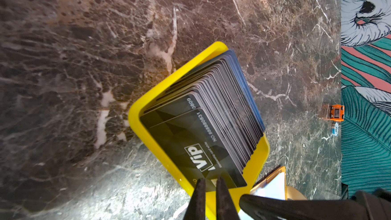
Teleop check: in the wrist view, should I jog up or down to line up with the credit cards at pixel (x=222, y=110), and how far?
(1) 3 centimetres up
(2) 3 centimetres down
1
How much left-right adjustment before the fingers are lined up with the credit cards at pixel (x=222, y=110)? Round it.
1 centimetre to the right.
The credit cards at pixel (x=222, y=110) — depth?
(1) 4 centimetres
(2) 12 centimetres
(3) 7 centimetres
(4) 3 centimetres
2
